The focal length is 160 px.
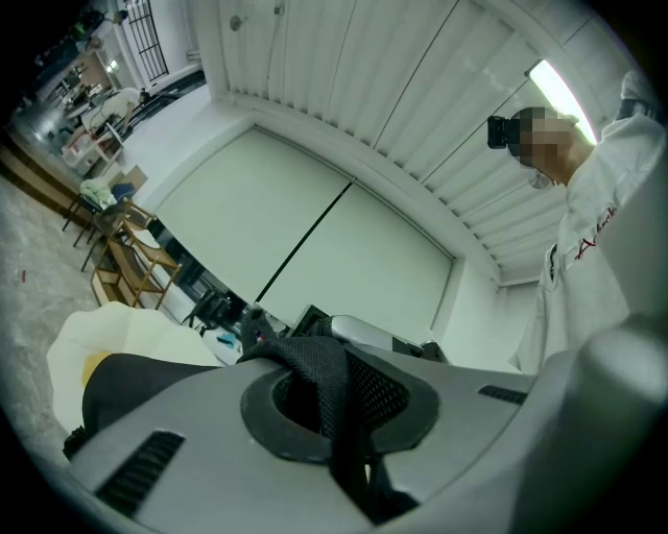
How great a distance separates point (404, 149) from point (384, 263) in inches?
52.24

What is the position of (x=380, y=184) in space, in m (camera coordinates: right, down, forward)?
(0.538, -0.992, 1.747)

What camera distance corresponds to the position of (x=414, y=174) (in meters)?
1.65

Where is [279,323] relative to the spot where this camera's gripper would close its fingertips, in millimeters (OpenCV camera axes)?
(-530, 483, 1241)

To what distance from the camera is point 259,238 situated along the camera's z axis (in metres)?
1.43

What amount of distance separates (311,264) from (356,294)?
52.7 centimetres

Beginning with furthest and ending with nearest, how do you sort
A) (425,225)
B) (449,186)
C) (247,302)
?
(425,225) → (449,186) → (247,302)

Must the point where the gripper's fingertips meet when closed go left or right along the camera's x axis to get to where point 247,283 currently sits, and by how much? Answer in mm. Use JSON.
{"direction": "left", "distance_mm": 811}

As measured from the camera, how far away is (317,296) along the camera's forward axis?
4.703 feet

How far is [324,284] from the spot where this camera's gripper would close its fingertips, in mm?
1373

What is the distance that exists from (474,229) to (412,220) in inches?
35.66

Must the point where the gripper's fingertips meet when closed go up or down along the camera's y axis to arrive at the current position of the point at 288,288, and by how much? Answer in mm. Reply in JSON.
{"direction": "down", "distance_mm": 154}

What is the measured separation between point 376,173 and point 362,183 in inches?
8.94

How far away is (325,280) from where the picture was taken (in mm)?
1484

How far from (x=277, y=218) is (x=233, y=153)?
4.016 feet

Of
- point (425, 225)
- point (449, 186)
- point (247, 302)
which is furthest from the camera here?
point (425, 225)

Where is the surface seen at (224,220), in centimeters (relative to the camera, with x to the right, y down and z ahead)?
(-113.8, -46.3, 138.6)

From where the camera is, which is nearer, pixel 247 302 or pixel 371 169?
pixel 247 302

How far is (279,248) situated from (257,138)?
1738 millimetres

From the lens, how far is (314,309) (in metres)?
0.85

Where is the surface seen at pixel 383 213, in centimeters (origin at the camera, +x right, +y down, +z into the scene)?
(58.0, -64.2, 182.8)

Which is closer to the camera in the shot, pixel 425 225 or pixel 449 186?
pixel 449 186

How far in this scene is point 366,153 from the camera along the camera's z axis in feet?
5.42

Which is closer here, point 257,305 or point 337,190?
point 257,305

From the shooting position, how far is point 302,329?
2.640ft

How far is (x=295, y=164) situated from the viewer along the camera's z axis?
171.9 cm

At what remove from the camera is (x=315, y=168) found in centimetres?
176.6
